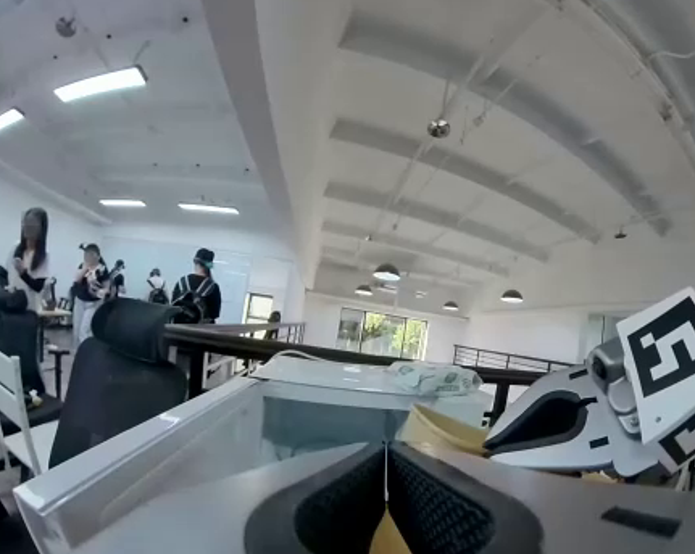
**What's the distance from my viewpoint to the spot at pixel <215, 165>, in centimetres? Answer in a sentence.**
The estimated depth of the spot at pixel <215, 165> from the camera is 420.2 cm.

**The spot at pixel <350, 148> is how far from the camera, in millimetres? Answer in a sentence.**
From the viewpoint of this photo, the spot at pixel <350, 148> is 3598 mm away.

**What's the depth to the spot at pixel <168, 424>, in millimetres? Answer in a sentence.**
The z-distance from the camera to the spot at pixel <168, 424> is 175 mm.

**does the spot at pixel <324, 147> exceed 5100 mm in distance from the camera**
No

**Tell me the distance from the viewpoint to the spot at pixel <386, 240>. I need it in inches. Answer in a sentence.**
The distance from the camera to the spot at pixel <386, 240> is 218.0 in.

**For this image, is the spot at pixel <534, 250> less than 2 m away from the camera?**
No

